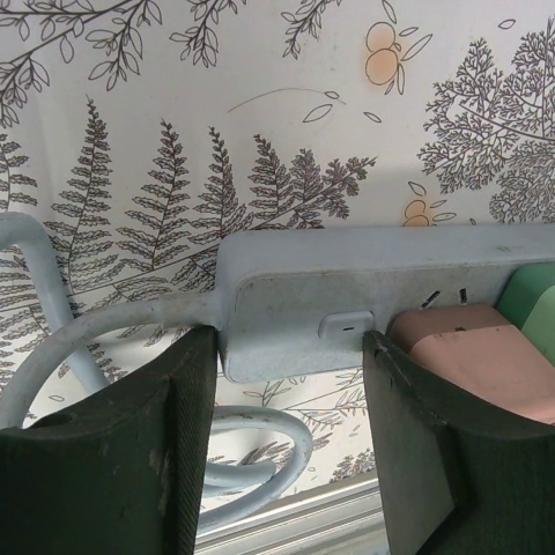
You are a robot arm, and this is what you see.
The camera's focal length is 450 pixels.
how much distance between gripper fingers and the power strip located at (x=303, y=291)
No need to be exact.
My estimate: 1 inch.
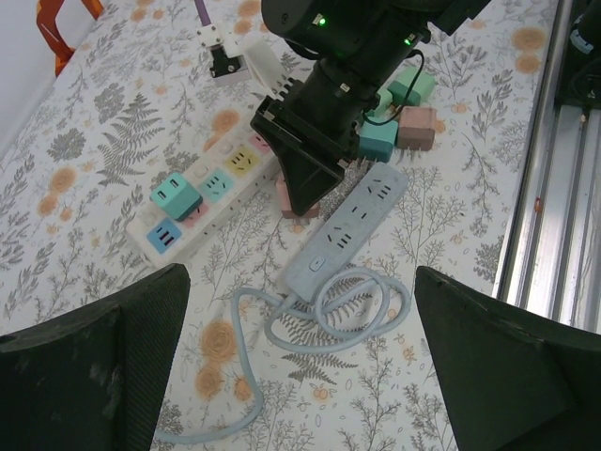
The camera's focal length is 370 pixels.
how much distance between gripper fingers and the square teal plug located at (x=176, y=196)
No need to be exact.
My estimate: 11 inches.
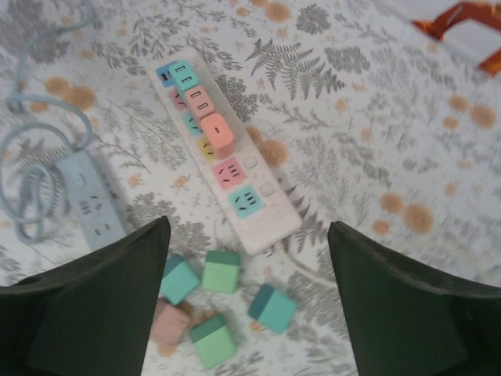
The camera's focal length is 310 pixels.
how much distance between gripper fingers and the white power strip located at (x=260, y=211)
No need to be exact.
My estimate: 9 inches.
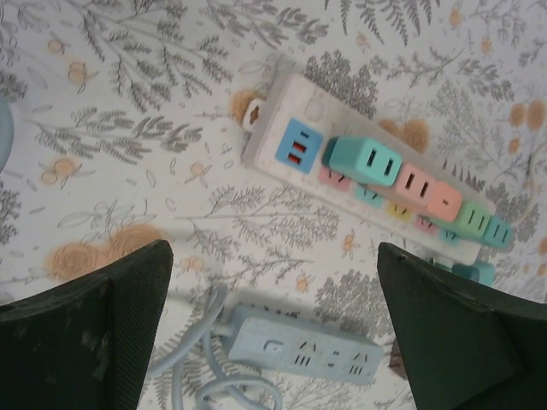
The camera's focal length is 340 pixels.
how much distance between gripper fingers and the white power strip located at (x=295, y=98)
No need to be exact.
My estimate: 6 inches.
